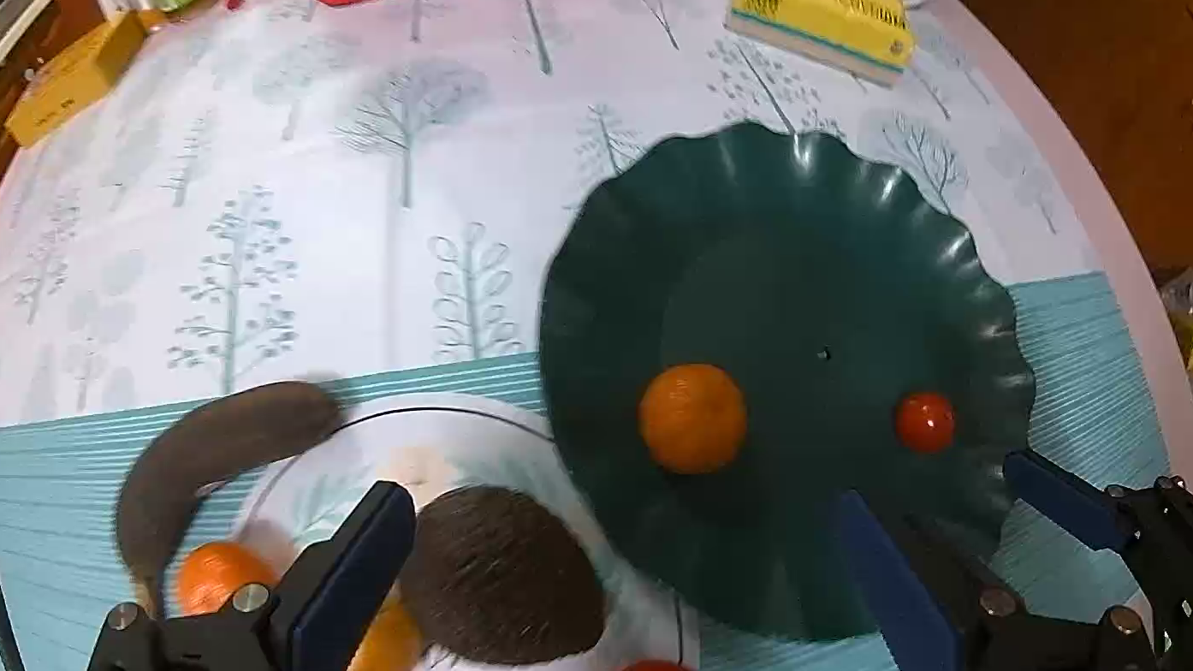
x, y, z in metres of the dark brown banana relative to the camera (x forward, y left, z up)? [0.163, 0.160, -0.046]
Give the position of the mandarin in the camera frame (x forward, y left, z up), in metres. [0.176, -0.025, -0.026]
